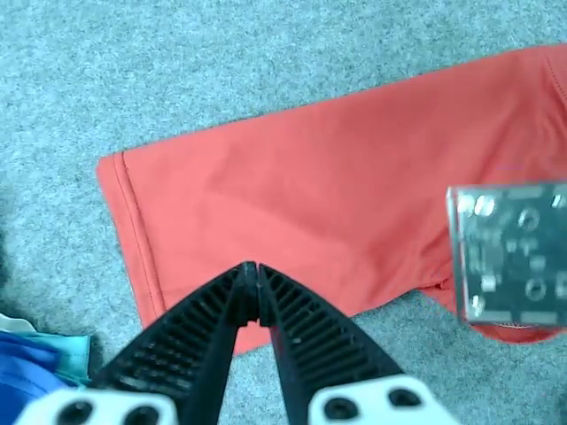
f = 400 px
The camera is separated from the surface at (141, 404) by seven centimetres.
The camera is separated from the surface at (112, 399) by seven centimetres.
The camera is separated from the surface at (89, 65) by thirty-two centimetres.
